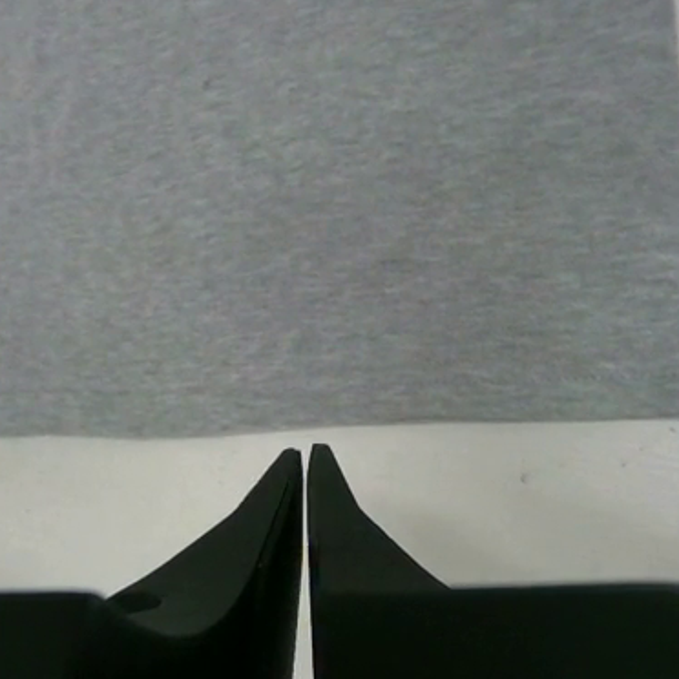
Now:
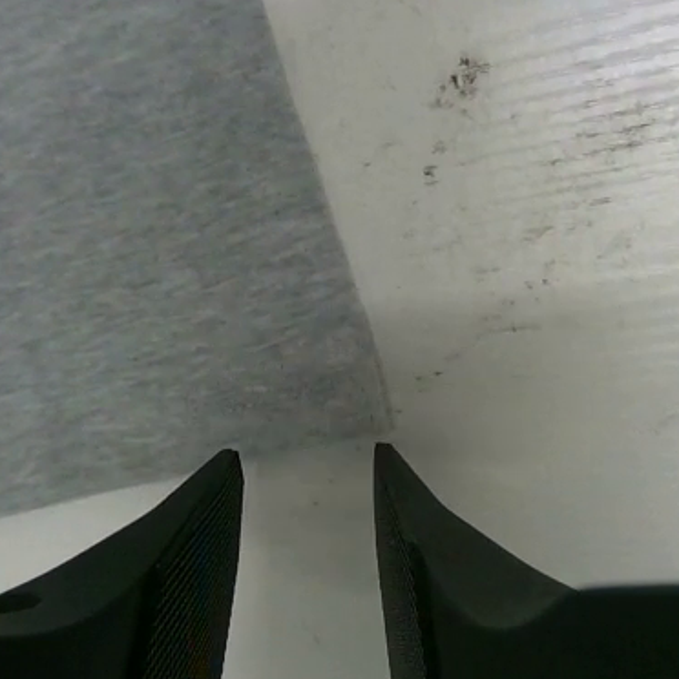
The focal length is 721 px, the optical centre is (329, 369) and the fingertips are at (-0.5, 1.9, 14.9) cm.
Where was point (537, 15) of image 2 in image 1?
out of view
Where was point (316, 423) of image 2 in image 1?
[651, 399]
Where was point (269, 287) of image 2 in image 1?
[637, 296]
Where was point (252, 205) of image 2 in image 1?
[640, 238]
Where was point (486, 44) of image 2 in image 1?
out of view
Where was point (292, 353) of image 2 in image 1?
[642, 346]
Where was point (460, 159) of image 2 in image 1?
out of view
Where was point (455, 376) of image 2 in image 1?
out of view
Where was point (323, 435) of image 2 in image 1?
[655, 408]
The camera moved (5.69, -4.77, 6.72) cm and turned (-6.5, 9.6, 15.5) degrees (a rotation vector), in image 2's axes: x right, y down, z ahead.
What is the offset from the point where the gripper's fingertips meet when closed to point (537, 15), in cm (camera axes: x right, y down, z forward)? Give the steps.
In image 1: out of view, so can't triangulate
Depth by eye ~ 13.0 cm
Right of the camera = (x - centre x) * depth / focal length = (537 - 329) * 13.0 / 721 = 3.8 cm
Down from the camera = (y - centre y) * depth / focal length = (15 - 369) * 13.0 / 721 = -6.4 cm
From the fingertips = (right, down, depth) - fingertips = (3.8, -6.4, 13.0) - (-0.5, 1.9, 14.9) = (4.3, -8.3, -1.9) cm
If I closed now, would that point be between the fingertips? no
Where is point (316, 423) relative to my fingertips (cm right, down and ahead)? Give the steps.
In image 1: (651, 399)
Lens distortion: small
With the camera's turn undone = (651, 399) rotated by (6.5, -9.6, -15.5) degrees = (504, 251)
Disparity in x = 504 - 316 = 188 px
Pixels from centre = 504 - 329 = 175 px
Depth = (focal length * move right - pixels from centre * move ahead) / disparity = (721 * 5.69 - 175 * 6.72) / 188 = (4102.49 - 1176) / 188 = 2926.49 / 188 = 15.6 cm
Right of the camera = (x - centre x) * depth / focal length = (316 - 329) * 15.6 / 721 = -0.3 cm
Down from the camera = (y - centre y) * depth / focal length = (423 - 369) * 15.6 / 721 = 1.2 cm
From the fingertips = (right, down, depth) - fingertips = (-0.3, 1.2, 15.6) - (-0.5, 1.9, 14.9) = (0.2, -0.7, 0.7) cm
If I closed now, would that point be between the fingertips? maybe
